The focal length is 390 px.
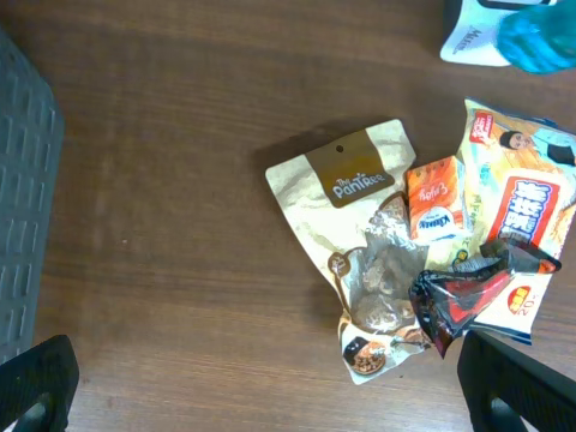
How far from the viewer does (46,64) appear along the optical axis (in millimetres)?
396

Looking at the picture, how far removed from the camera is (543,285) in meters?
0.370

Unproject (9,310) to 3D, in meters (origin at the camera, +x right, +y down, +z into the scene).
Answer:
(-0.234, 0.079, 0.314)

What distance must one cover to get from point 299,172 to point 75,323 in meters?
0.266

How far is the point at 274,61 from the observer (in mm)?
416

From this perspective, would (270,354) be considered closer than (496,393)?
No

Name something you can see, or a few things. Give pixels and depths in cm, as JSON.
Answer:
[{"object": "black-red wrapper", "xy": [462, 299], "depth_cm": 35.1}, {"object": "yellow bag", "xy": [521, 180], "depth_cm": 36.5}, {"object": "bottle", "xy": [570, 29], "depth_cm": 28.1}, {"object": "scanner", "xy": [472, 35], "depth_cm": 38.9}, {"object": "orange packet", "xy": [437, 201], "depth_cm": 36.1}, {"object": "tan pouch", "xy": [348, 180], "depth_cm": 37.4}]

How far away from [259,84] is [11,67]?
0.731ft

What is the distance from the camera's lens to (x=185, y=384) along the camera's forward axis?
37.7cm

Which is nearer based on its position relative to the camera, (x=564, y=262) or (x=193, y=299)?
(x=193, y=299)

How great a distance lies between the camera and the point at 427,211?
36.5 centimetres

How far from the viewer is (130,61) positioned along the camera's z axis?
0.404 m

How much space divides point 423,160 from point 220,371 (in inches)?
11.85

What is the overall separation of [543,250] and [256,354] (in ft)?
0.932

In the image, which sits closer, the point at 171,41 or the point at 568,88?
the point at 171,41

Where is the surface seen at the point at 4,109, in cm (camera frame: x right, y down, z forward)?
(-21.1, -7.9, 27.7)

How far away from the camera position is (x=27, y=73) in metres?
0.306

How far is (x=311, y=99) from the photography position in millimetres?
416
